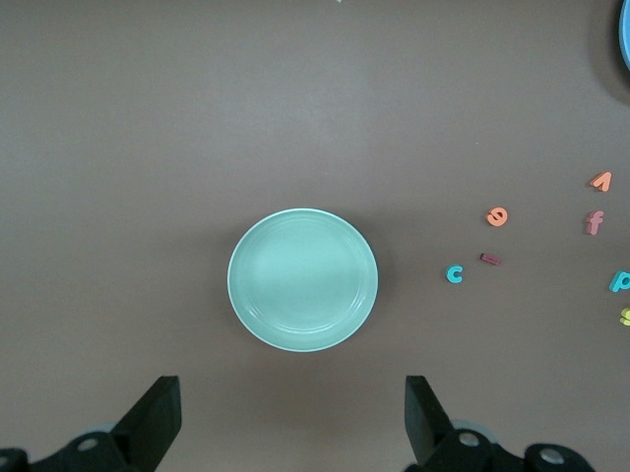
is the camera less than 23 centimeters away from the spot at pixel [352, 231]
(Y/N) N
